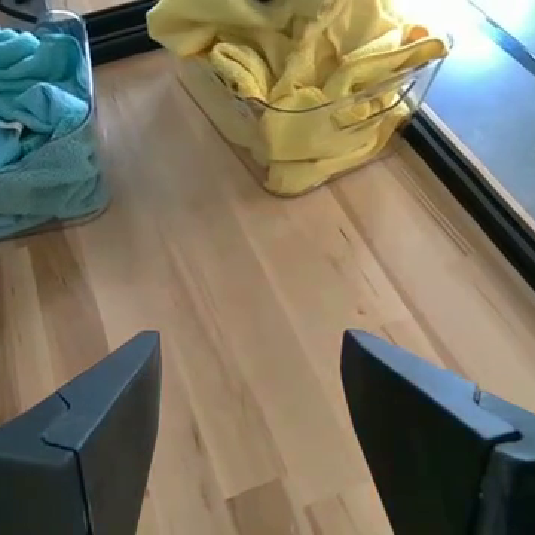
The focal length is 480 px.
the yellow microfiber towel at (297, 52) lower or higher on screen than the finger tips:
higher
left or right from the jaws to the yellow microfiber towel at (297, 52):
right
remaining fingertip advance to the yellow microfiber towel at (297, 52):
11.9 in
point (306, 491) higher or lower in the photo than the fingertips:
lower
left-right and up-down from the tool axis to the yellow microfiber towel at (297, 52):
2.1 in right; 3.2 in up
